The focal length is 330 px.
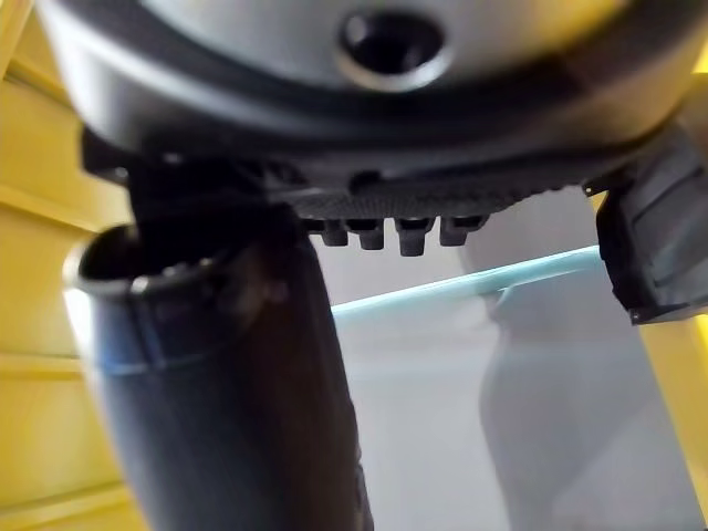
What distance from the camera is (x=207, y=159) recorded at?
60 mm

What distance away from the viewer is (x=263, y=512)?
0.068m

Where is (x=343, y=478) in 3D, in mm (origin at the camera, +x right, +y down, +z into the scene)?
(-5, 51, 82)

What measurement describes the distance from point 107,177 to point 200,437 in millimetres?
53

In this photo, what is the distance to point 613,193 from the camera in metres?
0.129

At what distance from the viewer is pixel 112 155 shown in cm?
6.4

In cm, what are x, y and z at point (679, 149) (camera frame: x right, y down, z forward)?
(10.7, -4.1, 11.2)

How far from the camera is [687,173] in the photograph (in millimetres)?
113

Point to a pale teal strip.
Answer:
(466, 290)

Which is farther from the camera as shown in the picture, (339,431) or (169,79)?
(339,431)

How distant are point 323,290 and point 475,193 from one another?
3.9 centimetres

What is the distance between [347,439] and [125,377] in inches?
2.13

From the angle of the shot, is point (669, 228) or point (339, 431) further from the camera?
point (669, 228)

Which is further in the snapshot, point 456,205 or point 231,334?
point 456,205

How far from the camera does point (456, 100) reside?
5.5cm

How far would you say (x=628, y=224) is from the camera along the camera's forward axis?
128mm

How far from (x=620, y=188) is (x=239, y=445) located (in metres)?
0.150

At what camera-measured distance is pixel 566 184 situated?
0.069m
